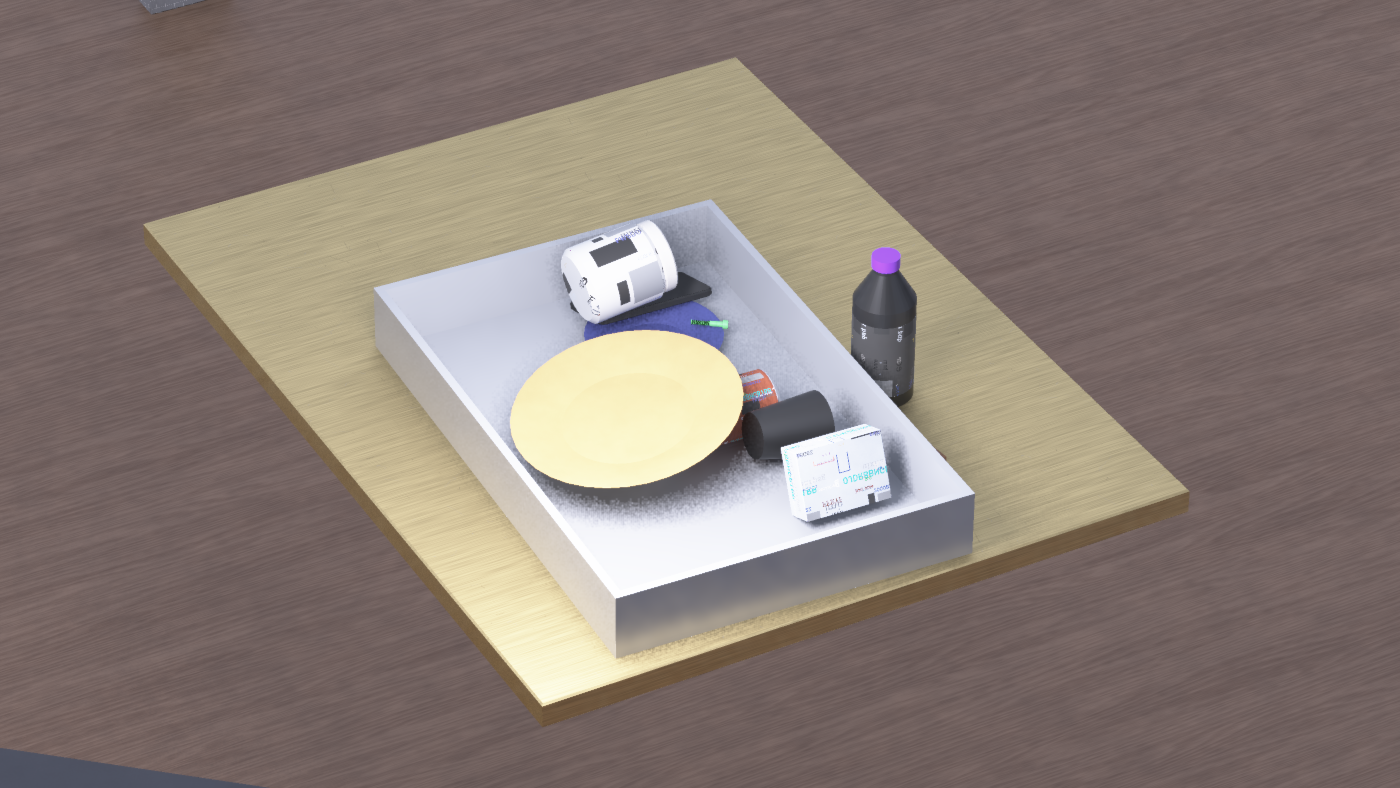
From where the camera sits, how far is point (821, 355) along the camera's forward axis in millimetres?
5432

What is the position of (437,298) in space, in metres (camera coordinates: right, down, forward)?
(-0.281, -0.102, 5.515)

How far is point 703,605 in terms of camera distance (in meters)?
5.10

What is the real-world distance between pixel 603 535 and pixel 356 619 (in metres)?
1.30

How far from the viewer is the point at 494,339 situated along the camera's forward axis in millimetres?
5530

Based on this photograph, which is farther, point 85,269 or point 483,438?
point 85,269

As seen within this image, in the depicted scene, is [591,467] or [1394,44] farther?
[1394,44]

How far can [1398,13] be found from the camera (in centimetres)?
771.8

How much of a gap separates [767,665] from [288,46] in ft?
5.32

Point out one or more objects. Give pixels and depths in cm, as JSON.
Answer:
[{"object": "plate", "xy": [626, 408], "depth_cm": 532.0}, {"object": "jar", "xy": [619, 271], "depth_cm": 543.4}]

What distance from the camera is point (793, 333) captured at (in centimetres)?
548.6

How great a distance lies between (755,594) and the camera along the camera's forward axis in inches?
201.75

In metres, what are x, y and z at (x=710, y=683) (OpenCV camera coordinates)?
(0.013, 0.359, 6.393)

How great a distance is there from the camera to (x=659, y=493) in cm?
530.5

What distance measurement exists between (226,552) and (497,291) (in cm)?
117.1

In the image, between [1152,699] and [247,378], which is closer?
[1152,699]

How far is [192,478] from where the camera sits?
6.74 meters

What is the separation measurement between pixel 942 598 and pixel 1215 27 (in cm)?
147.2
